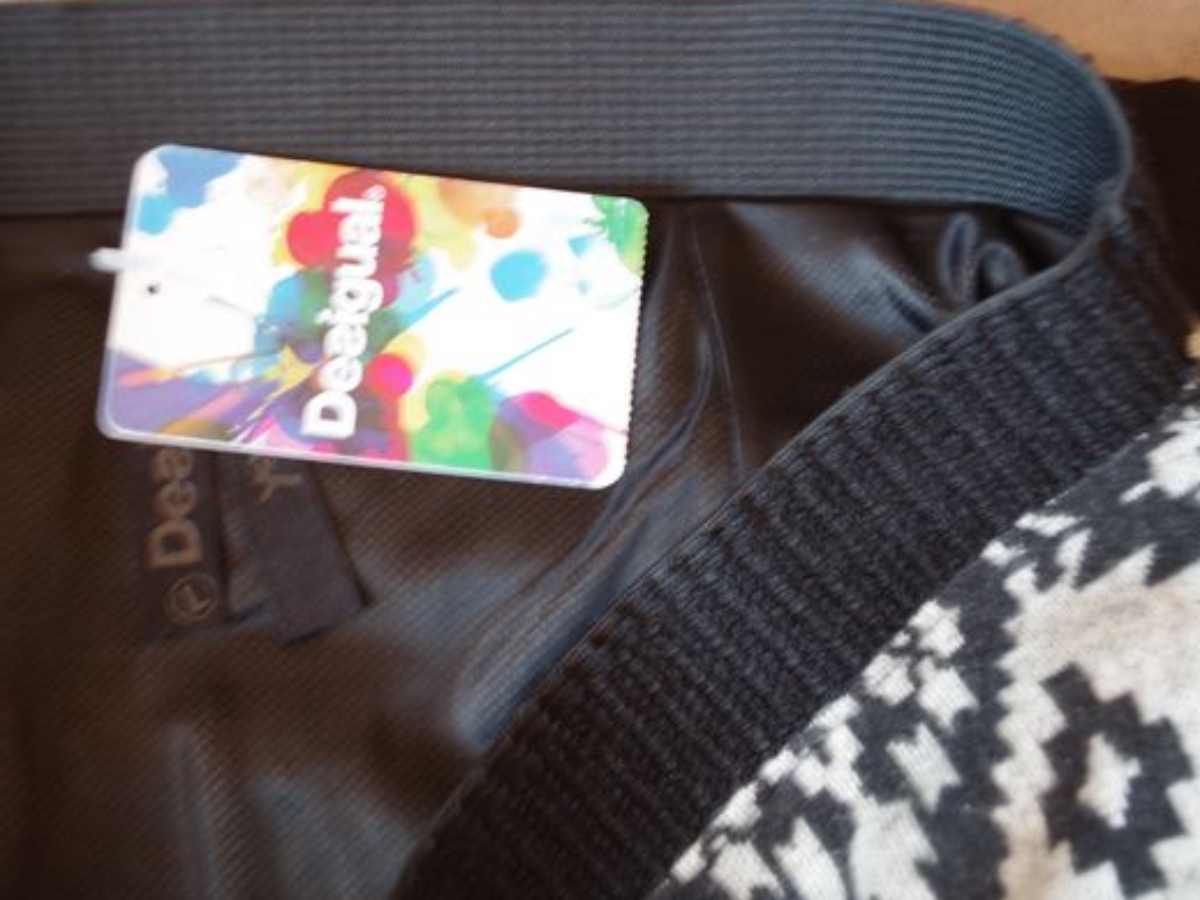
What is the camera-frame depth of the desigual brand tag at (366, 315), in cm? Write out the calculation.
Edge pixels: (89, 260), (639, 319)
Physical size across the line of sight ≈ 10.4 cm
Apparent size = √((639 - 89)² + (319 - 260)²) = 553 px
Focal length ≈ 1210 px
Distance = focal length · physical size / apparent size = 1210 · 10.4 / 553 = 22.8 cm
